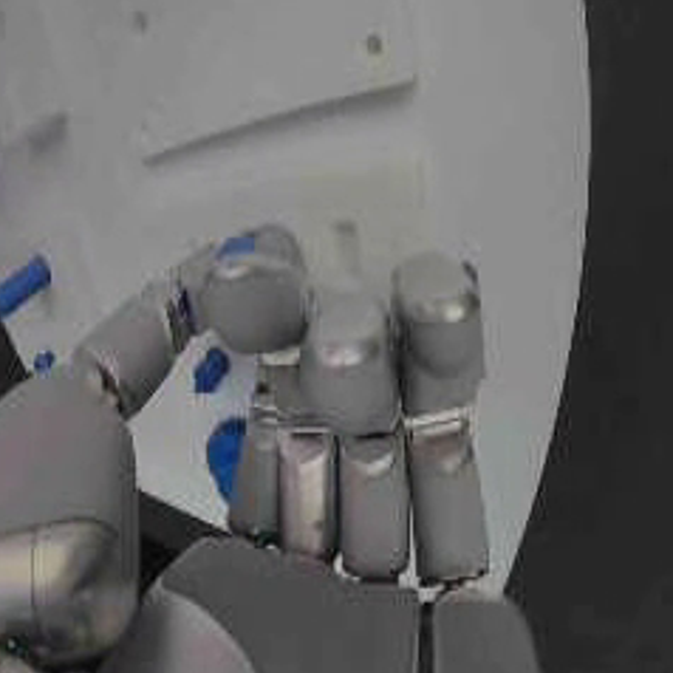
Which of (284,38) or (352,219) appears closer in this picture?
(284,38)

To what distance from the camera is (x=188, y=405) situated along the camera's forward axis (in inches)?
8.22

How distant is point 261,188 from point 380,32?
0.057 m

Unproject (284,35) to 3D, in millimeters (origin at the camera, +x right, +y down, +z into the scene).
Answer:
(-11, -71, 98)

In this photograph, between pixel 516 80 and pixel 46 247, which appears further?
pixel 46 247

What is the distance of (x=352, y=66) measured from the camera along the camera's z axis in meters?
0.099

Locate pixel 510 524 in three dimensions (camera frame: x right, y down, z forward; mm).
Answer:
(88, 71, 172)

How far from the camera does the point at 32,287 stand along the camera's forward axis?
16.5cm

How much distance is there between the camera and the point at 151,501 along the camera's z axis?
12.28 inches

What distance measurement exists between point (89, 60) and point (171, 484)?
24.6 centimetres

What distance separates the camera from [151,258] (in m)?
0.159

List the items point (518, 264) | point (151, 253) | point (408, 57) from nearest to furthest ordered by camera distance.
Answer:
point (408, 57) → point (518, 264) → point (151, 253)

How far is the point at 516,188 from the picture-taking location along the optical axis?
4.33 inches

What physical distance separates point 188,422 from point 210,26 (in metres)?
0.179

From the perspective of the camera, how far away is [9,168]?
0.163m

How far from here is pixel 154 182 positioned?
0.142 meters

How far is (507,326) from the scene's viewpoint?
0.131 m

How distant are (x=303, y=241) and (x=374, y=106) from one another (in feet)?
0.141

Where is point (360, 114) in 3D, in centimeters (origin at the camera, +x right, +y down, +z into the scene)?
(1.0, -5.5, 11.2)

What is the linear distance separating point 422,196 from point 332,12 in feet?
0.167

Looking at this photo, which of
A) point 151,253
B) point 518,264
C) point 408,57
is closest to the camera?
point 408,57
